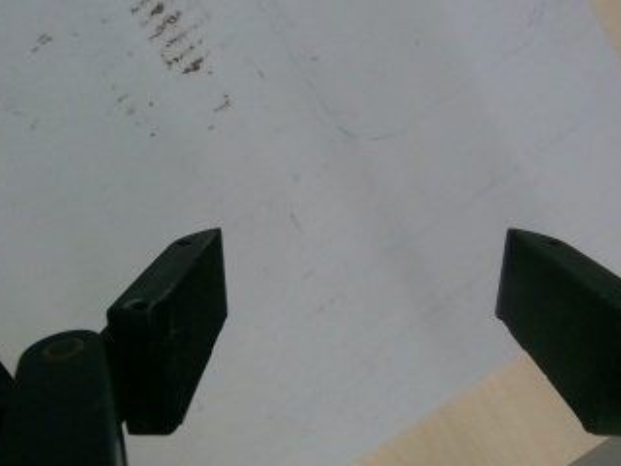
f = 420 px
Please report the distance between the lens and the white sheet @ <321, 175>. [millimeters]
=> Depth: 304 mm.
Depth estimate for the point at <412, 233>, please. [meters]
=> I'd estimate 0.309 m.
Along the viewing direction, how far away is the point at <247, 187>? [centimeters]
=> Depth: 30.3 cm.
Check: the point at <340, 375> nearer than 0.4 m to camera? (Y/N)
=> Y
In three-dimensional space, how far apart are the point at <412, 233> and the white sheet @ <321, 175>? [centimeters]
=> Approximately 8.0 cm.
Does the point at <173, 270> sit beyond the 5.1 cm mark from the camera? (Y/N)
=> Y
